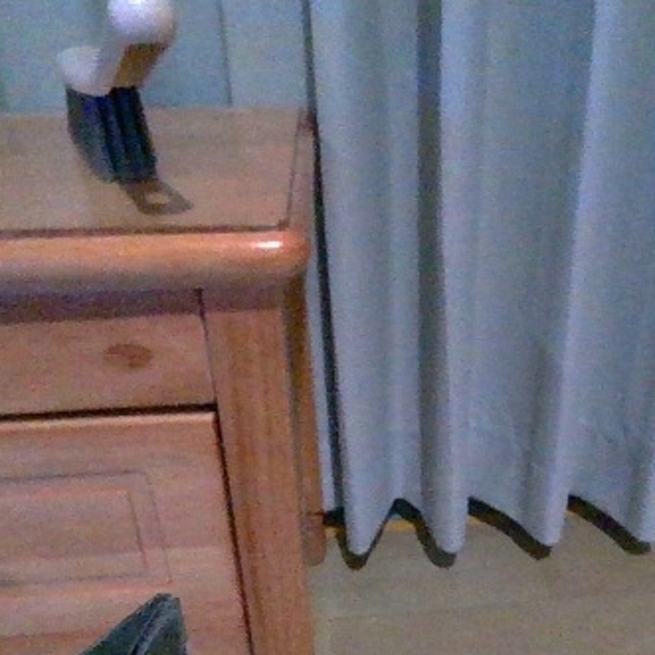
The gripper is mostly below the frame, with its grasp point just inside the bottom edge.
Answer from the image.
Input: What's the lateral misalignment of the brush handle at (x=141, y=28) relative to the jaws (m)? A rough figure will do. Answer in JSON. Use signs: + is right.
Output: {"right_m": -0.16}
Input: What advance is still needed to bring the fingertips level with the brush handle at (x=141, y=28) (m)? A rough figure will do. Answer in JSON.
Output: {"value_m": 0.39}
